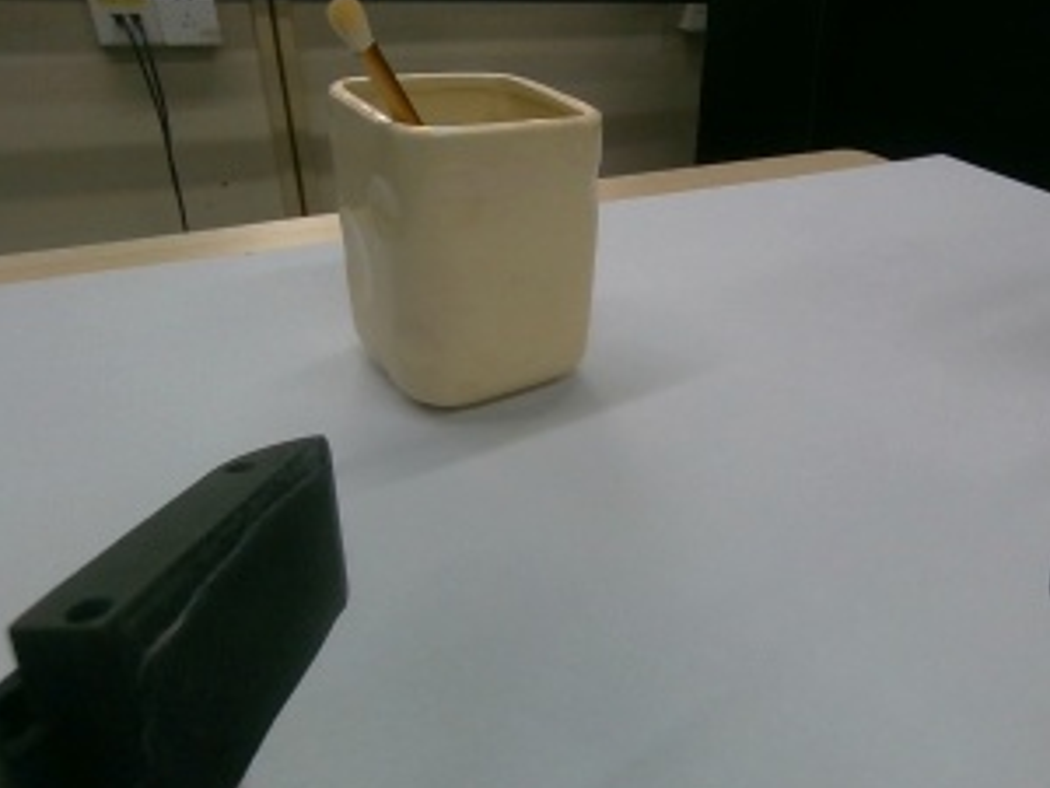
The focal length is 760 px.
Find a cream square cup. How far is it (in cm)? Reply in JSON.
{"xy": [470, 187], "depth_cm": 25.0}
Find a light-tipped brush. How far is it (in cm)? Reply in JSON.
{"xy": [348, 33], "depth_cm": 22.1}
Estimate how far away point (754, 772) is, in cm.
18.8
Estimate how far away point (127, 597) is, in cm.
5.7
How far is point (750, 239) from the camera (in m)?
0.49
